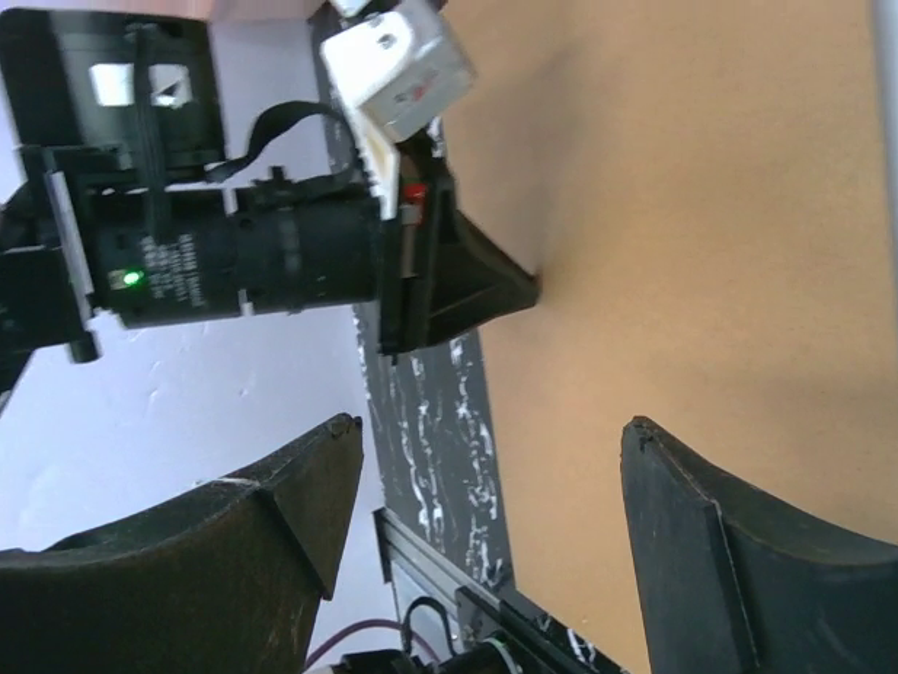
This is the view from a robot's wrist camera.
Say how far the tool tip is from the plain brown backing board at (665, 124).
7.3 in
